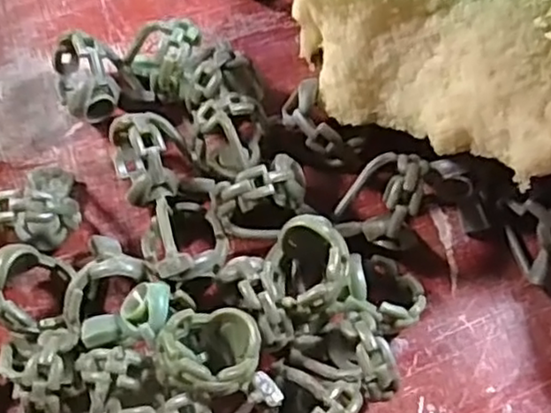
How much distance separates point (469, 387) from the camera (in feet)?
0.595

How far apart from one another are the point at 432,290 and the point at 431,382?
0.027 meters

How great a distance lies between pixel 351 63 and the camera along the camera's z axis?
0.181 metres

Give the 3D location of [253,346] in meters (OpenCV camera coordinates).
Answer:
(-0.005, 0.035, 0.165)

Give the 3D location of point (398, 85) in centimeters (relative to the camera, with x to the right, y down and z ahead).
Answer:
(3.3, -3.2, 17.9)

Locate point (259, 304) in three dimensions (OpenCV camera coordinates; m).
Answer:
(-0.004, 0.025, 0.167)

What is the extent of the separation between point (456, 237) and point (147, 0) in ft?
0.433

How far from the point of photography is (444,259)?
197 millimetres

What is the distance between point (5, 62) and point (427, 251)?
150 mm

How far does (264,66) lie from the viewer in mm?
225

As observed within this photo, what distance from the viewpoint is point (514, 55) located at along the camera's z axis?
0.153 metres

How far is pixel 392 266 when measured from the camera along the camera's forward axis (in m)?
0.190

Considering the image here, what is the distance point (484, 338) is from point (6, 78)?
172 mm

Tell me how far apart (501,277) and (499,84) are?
6.3cm

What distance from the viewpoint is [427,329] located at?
18.9 cm

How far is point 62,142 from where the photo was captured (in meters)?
0.217

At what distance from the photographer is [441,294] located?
193 millimetres
